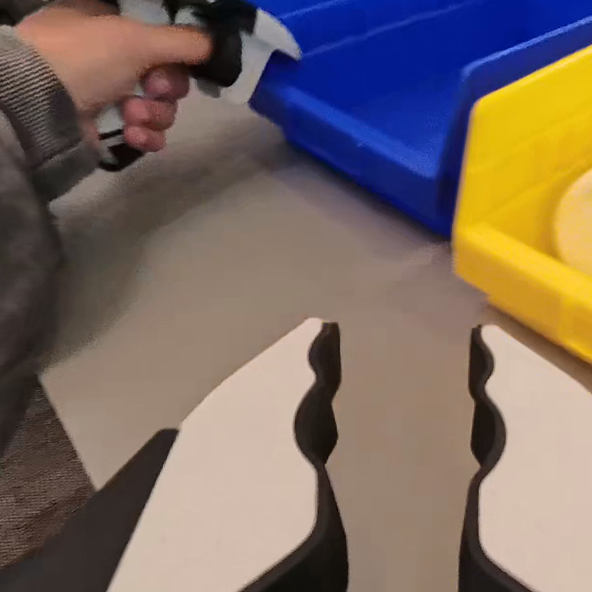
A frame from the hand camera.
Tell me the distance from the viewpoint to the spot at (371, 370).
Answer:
9.9 inches
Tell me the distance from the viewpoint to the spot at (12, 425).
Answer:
11.5 inches
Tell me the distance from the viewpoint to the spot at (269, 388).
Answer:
4.0 inches
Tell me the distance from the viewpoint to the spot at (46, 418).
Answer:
47.2 inches
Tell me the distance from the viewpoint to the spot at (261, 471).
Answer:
3.3 inches
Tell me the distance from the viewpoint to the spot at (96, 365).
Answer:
11.4 inches
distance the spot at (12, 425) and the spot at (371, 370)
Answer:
7.1 inches
